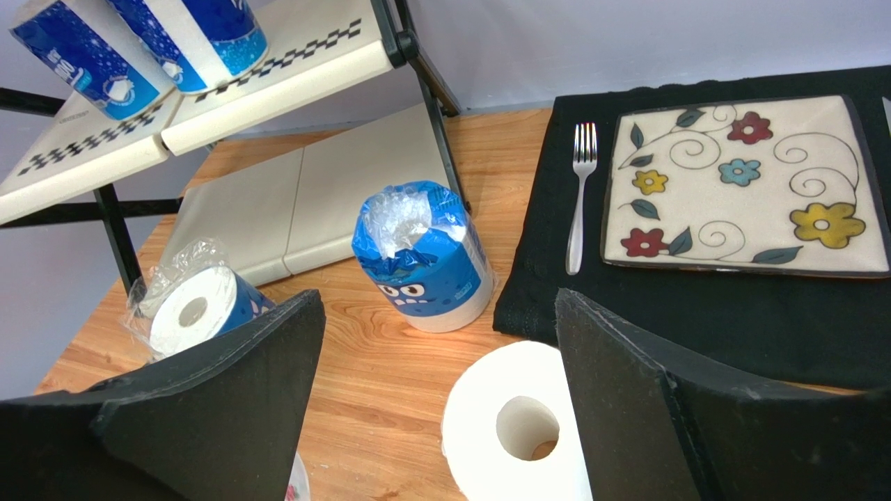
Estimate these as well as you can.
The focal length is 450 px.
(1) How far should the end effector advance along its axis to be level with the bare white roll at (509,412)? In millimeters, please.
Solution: 20
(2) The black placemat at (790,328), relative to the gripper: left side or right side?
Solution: right
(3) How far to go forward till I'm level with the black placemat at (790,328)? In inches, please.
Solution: 3.5
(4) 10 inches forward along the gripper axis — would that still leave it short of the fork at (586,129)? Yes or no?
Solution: yes
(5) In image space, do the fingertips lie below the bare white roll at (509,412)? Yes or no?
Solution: no
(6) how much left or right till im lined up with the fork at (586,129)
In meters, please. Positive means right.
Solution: 0.171
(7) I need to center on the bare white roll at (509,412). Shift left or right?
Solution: right
